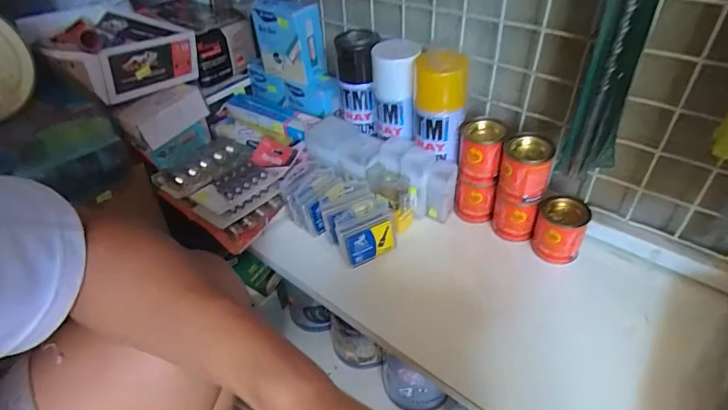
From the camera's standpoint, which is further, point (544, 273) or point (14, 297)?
point (544, 273)

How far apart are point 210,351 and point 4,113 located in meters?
0.509

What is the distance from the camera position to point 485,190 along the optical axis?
565 mm

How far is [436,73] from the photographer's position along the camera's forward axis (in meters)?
0.510

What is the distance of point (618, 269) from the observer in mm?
540

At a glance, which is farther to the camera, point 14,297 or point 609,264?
point 609,264

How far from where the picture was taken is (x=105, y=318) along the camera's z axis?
325 millimetres

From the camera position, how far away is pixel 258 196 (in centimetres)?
59.9

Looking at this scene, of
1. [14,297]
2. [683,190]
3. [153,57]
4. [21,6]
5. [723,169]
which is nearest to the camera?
[14,297]

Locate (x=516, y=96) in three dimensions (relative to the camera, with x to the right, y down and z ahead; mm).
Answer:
(202, -144, 584)

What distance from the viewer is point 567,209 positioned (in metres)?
0.529

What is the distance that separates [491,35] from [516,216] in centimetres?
23.0

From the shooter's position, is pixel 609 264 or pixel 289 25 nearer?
pixel 609 264

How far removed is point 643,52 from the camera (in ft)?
1.444

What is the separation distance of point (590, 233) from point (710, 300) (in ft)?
0.455

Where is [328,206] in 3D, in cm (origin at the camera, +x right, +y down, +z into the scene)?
(-4.7, 0.2, 57.5)

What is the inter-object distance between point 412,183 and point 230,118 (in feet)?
1.240

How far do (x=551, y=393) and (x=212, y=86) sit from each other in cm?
69.3

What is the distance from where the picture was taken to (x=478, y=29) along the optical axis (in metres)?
0.557

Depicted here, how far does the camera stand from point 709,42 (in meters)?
0.407

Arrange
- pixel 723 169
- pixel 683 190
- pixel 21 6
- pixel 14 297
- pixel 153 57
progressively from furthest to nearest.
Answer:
1. pixel 21 6
2. pixel 153 57
3. pixel 683 190
4. pixel 723 169
5. pixel 14 297

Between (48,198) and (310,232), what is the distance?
34.0cm

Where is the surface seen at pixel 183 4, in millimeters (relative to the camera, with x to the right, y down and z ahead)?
(-336, -374, 821)
